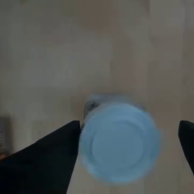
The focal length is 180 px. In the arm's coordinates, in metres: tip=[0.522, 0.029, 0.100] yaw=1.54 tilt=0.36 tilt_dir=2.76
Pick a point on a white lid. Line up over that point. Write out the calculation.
White lid: pixel (119, 141)
Spot straight below the gripper: (129, 127)
Gap right in the image ≈ -0.008 m
Gap up in the image ≈ -0.004 m
Image right, in the arm's axes = (cos(yaw), sin(yaw)) = (cos(1.54), sin(1.54)) = (0.031, 1.000)
Image up, in the arm's axes = (-sin(yaw), cos(yaw)) = (-1.000, 0.031)
Move = gap right × image right + gap up × image up = -0.008 × (0.031, 1.000) + (-0.004) × (-1.000, 0.031) = (0.004, -0.008) m
Goal = tip + move = (0.522, 0.029) + (0.004, -0.008) = (0.526, 0.021) m
Distance to move = √(0.004² + (-0.008)²) = 0.009 m
Already lined up (within 0.02 m)? 0.009 < 0.02, so yes
